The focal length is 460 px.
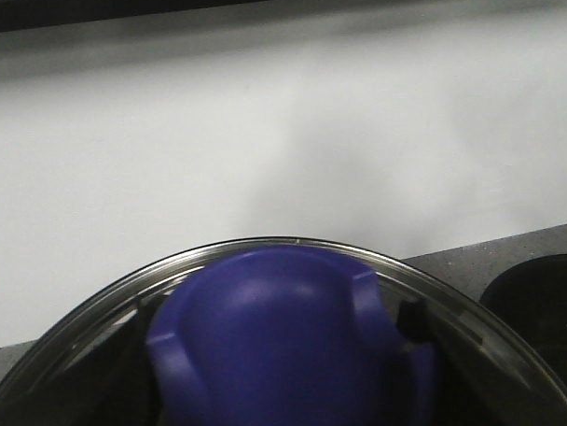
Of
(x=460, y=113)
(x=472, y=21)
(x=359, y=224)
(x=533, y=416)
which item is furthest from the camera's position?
(x=359, y=224)

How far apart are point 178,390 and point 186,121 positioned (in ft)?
1.050

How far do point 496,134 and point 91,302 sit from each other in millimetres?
423

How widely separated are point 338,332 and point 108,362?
0.168 ft

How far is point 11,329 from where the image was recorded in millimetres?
467

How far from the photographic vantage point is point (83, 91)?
0.353m

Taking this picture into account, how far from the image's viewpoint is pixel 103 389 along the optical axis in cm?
7.3

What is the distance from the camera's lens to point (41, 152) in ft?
1.223

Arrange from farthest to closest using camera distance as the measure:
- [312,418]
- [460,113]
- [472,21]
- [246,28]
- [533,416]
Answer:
[460,113] > [472,21] > [246,28] > [312,418] > [533,416]

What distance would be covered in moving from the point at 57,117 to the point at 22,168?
0.055 meters

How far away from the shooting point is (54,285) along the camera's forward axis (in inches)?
17.63

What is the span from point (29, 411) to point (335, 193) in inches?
15.99

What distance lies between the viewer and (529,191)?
51.5 cm

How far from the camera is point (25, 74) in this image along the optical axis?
33.9 cm

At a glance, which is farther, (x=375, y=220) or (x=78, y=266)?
(x=375, y=220)

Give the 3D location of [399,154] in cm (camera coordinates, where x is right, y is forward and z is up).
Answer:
(11.4, 44.9, 5.7)

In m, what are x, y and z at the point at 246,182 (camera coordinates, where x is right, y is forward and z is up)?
(-0.035, 0.431, 0.029)

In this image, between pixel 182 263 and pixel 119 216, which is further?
pixel 119 216

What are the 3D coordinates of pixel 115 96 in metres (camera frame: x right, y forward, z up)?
(-0.132, 0.361, 0.091)

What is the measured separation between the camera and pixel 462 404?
0.258 ft

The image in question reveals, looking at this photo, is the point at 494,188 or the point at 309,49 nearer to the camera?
the point at 309,49

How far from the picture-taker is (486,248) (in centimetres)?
54.3

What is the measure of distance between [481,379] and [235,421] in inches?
2.01
